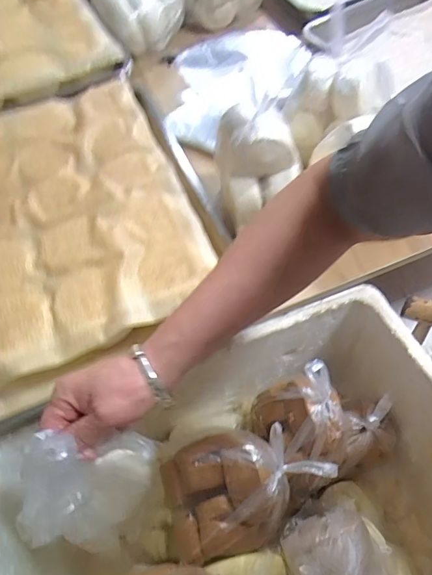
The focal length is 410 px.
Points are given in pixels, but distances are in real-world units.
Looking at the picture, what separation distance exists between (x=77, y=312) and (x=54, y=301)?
1.45 inches

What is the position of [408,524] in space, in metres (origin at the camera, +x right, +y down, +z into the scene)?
(0.335, 0.416, 0.623)

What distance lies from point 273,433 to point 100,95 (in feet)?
2.190

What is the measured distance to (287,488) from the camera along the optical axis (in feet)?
1.559

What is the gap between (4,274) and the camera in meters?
0.579

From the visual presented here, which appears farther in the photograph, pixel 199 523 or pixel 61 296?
pixel 61 296

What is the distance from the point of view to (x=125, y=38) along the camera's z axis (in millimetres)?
939

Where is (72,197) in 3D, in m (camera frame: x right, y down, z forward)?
(-0.207, -0.124, 0.655)

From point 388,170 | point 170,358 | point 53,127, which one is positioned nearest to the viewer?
point 388,170

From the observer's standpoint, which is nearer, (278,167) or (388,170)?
(388,170)

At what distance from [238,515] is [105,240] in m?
0.397

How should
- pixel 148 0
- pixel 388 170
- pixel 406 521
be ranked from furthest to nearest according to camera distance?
pixel 148 0 → pixel 406 521 → pixel 388 170

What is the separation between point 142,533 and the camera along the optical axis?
59.9 cm

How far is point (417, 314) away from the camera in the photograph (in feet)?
1.937

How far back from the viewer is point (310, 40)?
88.3 cm

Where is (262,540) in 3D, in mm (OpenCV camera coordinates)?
(56, 309, 450)

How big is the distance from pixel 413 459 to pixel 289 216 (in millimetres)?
467

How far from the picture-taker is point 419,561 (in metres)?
0.565

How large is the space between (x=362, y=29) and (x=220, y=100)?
12.68 inches

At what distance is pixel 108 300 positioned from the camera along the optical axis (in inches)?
20.87

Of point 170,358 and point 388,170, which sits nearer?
point 388,170

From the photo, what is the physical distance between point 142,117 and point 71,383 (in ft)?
1.867

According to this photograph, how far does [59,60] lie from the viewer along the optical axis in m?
0.892
